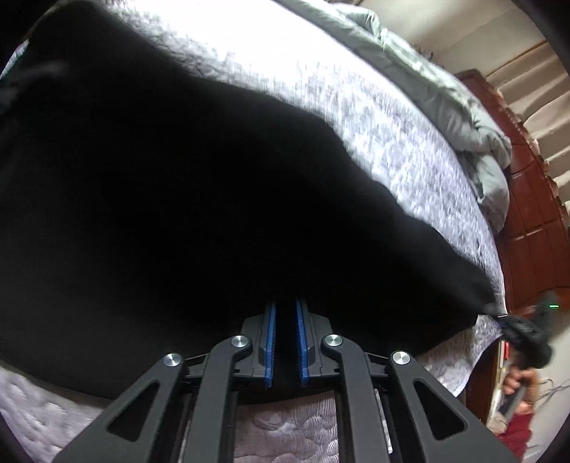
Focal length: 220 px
Could you estimate how far point <401, 102> is from the camera?

About 54.9 centimetres.

Determine the additional camera distance of point <442, 103> over point <414, 165>.

About 26.9 centimetres.

Is the camera more than 9.5 centimetres away from point <225, 372>?

Nope.

How far is point <424, 84> from me, looking through this camera?

About 60.5 centimetres.

